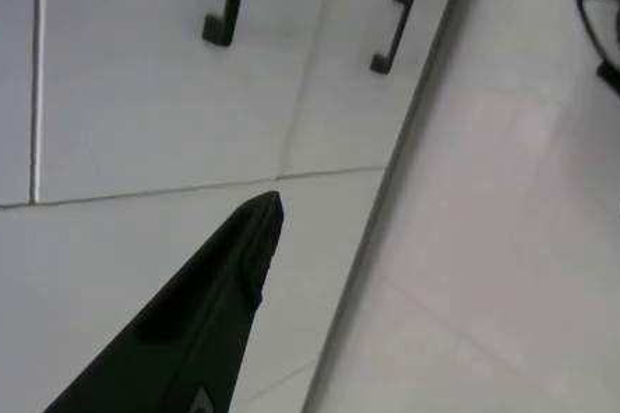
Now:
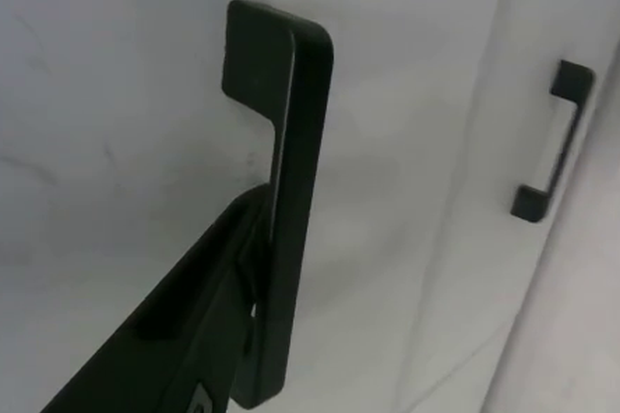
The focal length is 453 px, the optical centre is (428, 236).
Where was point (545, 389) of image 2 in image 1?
[418, 244]
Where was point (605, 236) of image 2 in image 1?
[463, 127]
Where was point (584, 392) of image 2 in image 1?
[443, 243]
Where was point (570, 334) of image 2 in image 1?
[437, 200]
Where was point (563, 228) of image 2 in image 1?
[438, 121]
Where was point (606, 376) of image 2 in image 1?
[457, 229]
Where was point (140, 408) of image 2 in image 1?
on the gripper
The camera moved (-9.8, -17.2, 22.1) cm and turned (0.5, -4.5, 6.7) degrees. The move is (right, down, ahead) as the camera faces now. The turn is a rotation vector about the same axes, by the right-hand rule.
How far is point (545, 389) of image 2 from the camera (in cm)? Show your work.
Match in image 1: (418, 244)
Lens distortion: small
Without the rotation = (418, 244) rotated by (-0.5, 4.5, -6.7) degrees = (455, 247)
Disparity in y = 247 - 389 = -142 px
Pixels from centre = 247 - 236 = 11 px
Depth = (focal length * move down - pixels from centre * move ahead) / disparity = (453 * (-17.2) - 11 * 22.1) / (-142) = (-7791.6 - 243.1) / (-142) = -8034.7 / (-142) = 56.6 cm
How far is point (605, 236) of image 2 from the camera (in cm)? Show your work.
Match in image 1: (463, 127)
Lens distortion: small
Without the rotation = (463, 127) rotated by (-0.5, 4.5, -6.7) degrees = (486, 125)
Disparity in x = 486 - 605 = -119 px
Pixels from centre = 486 - 428 = 58 px
Depth = (focal length * move right - pixels from centre * move ahead) / disparity = (453 * (-9.8) - 58 * 22.1) / (-119) = (-4439.4 - 1281.8) / (-119) = -5721.2 / (-119) = 48.1 cm
